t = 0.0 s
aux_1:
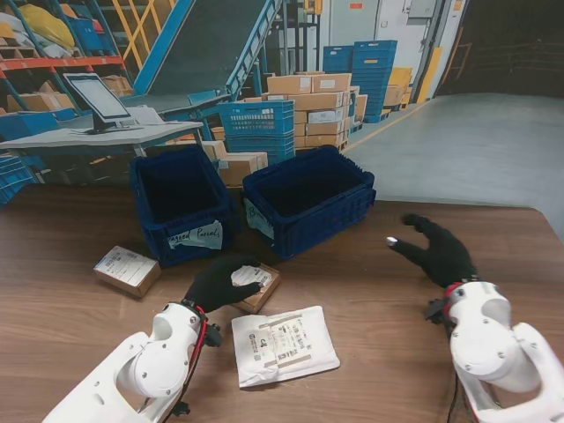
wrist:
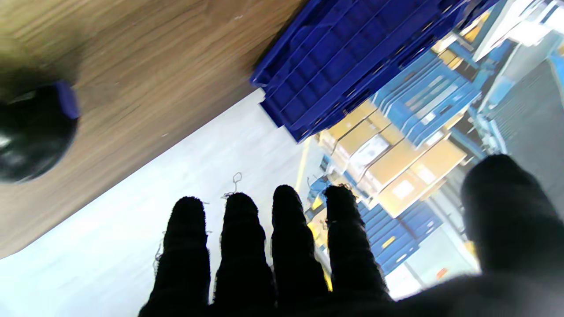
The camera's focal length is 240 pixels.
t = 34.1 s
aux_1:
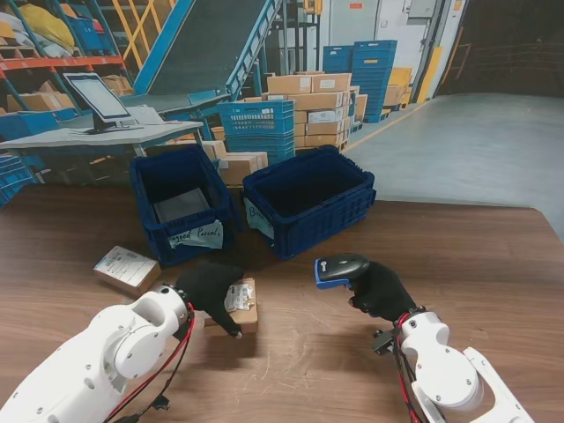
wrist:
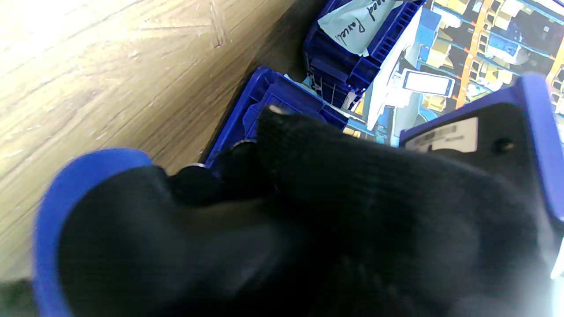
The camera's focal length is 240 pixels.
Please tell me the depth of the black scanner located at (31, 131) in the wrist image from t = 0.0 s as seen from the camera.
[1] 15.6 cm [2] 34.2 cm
[1]

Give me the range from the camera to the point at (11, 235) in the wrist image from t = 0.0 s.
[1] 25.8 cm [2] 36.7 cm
[2]

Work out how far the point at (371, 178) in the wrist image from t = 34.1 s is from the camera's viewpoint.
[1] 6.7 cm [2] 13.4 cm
[1]

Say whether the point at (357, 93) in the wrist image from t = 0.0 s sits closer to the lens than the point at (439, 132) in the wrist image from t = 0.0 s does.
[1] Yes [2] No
[1]

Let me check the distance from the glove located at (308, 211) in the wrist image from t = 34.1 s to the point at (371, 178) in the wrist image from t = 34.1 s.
2.1 cm

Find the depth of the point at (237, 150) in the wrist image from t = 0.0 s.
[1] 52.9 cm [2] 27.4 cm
[1]

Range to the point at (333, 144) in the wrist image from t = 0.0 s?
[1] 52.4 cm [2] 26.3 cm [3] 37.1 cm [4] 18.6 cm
[1]

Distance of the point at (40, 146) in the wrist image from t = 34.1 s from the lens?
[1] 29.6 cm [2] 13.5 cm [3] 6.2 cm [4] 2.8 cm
[2]

